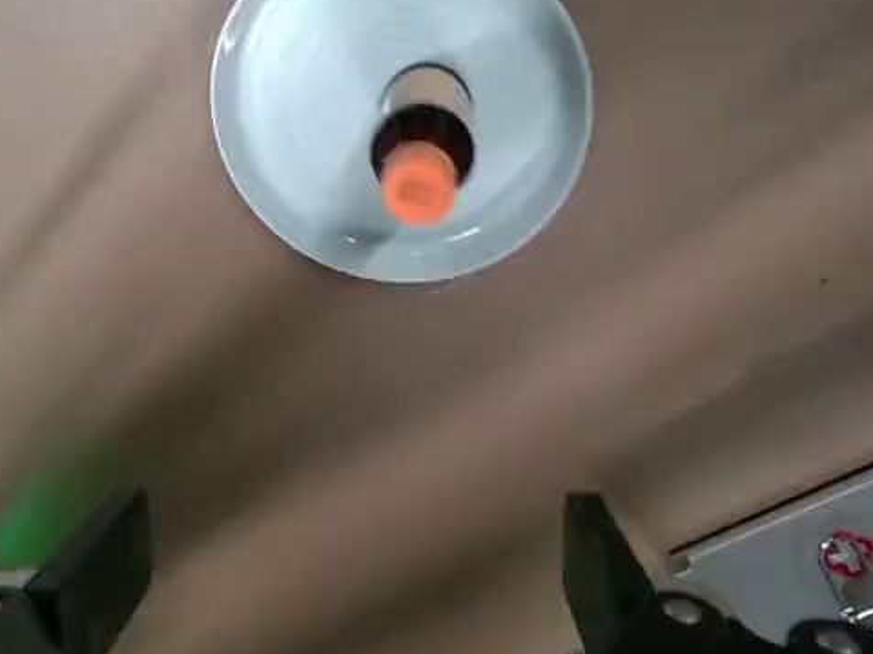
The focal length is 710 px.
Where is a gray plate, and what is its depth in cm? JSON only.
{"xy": [283, 64], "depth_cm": 34.1}
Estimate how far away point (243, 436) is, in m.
0.50
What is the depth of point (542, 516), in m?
0.53
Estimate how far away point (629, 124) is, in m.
0.35
